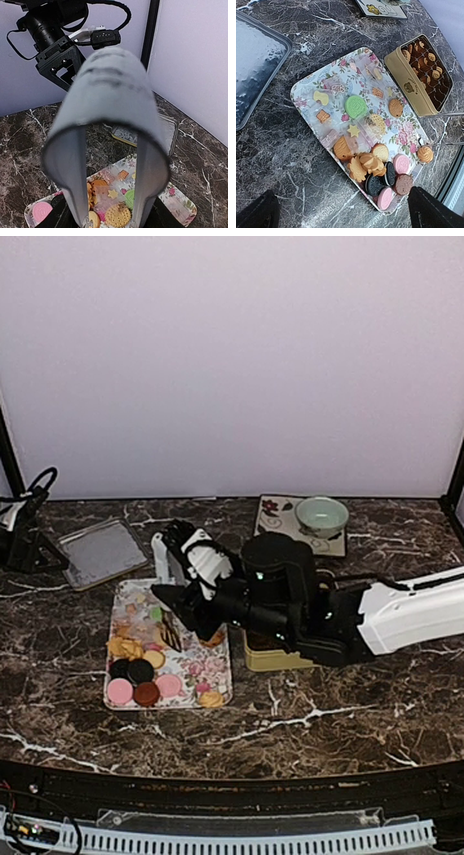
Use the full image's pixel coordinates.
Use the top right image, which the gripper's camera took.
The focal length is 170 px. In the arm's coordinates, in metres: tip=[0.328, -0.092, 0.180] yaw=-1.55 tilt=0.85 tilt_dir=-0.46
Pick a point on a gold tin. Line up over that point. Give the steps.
Gold tin: at (423, 71)
Going straight down, the gripper lands at: (291, 177)
Gap right in the picture ≈ 0.295 m
Gap up in the picture ≈ 0.231 m
Picture right, in the arm's axes = (cos(yaw), sin(yaw)) = (cos(-1.55), sin(-1.55)) = (0.021, -1.000)
Picture up, in the arm's axes = (-sin(yaw), cos(yaw)) = (1.000, 0.021)
Move = gap right · picture right + gap up · picture up = 0.295 · (0.021, -1.000) + 0.231 · (1.000, 0.021) = (0.237, -0.290) m
Target = tip + move = (0.328, -0.092) + (0.237, -0.290) = (0.565, -0.382) m
Length of the move = √(0.237² + (-0.290)²) = 0.375 m
Lined up before moving (within 0.02 m)? 0.375 ≥ 0.02, so no
